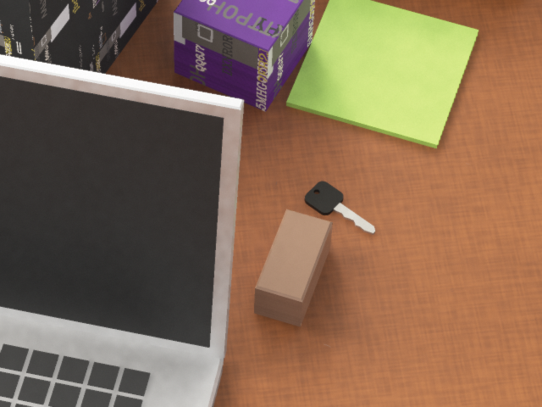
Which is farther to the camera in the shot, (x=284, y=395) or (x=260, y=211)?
(x=260, y=211)

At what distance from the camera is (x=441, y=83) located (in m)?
1.335

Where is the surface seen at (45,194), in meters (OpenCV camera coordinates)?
(-0.129, -0.005, 1.123)

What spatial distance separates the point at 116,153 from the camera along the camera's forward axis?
3.565 feet

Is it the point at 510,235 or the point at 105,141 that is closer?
the point at 105,141

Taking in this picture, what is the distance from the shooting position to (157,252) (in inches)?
44.82

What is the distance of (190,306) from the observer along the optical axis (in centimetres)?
116.7

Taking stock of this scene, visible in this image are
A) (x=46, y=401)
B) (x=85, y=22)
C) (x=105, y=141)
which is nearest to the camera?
(x=105, y=141)

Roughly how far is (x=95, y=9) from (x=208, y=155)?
234 millimetres

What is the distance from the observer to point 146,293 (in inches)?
45.94

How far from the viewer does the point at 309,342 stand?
121.9 cm

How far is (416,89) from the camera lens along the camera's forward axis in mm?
1331

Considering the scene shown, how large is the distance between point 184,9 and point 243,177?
11.6 cm

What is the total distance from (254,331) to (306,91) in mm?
190

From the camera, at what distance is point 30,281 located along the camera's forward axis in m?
1.180

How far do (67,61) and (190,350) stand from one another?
20.8 cm

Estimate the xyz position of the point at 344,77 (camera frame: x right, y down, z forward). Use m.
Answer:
(0.050, -0.085, 1.335)
